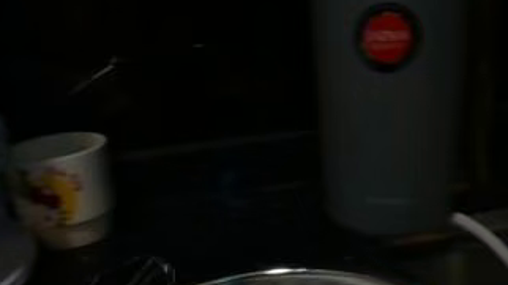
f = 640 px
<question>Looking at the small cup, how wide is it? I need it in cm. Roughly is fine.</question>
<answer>7</answer>
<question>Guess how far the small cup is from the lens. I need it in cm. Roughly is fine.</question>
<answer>50</answer>
